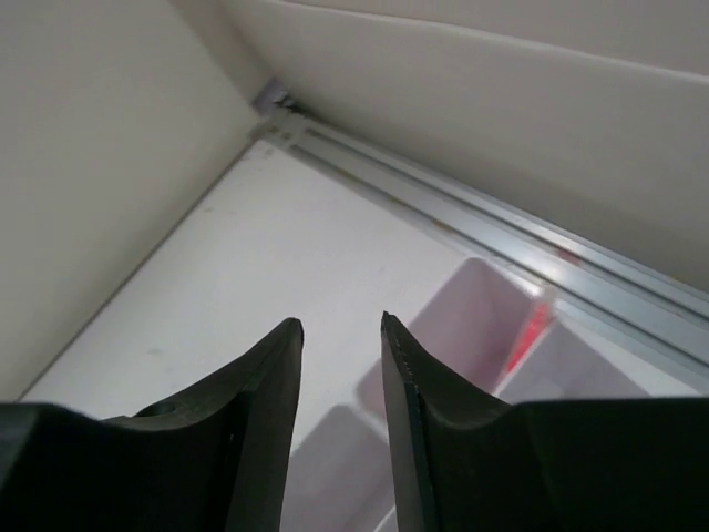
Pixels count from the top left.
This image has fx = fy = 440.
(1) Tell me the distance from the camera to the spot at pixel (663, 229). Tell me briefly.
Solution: The camera is 29.4 centimeters from the spot at pixel (663, 229).
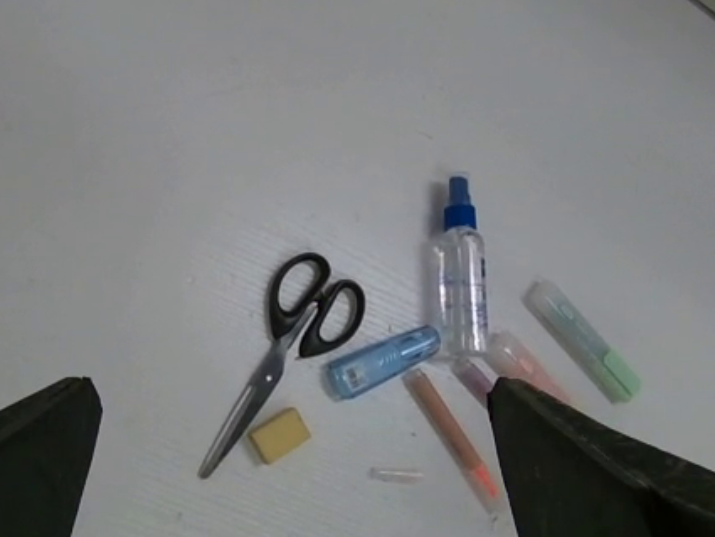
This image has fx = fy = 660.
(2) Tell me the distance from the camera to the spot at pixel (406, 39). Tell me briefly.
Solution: The camera is 49.6 centimeters from the spot at pixel (406, 39).
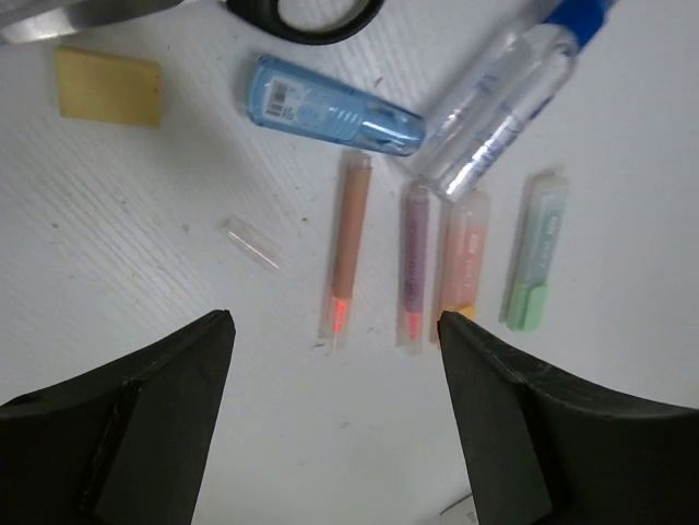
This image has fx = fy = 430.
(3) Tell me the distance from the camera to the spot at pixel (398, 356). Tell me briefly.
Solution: The camera is 29.6 centimeters from the spot at pixel (398, 356).
